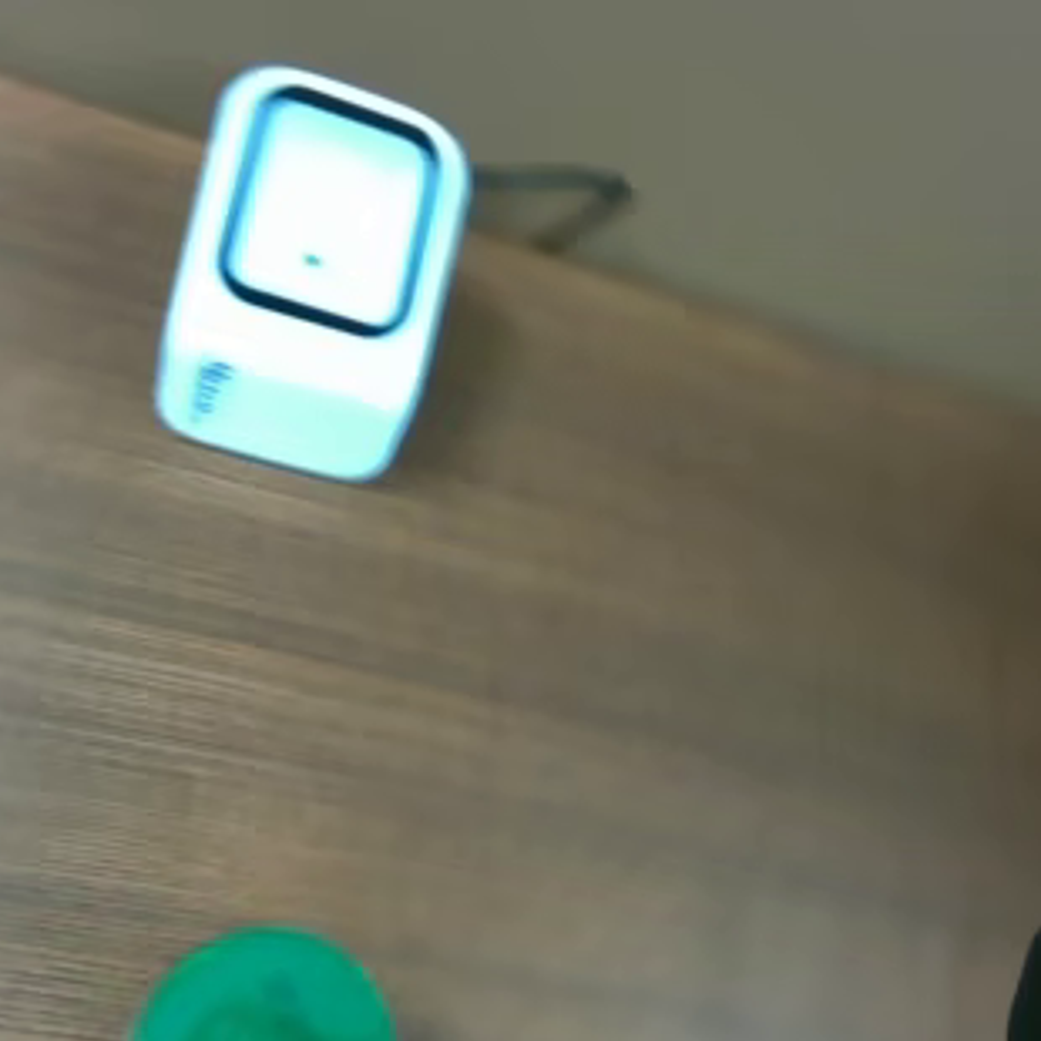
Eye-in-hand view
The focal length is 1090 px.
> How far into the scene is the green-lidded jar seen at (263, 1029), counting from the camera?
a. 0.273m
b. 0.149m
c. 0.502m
a
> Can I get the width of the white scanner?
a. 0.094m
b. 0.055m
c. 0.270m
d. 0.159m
a
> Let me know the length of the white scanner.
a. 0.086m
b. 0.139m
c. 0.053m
b
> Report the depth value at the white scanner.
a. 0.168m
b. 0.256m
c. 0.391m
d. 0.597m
c
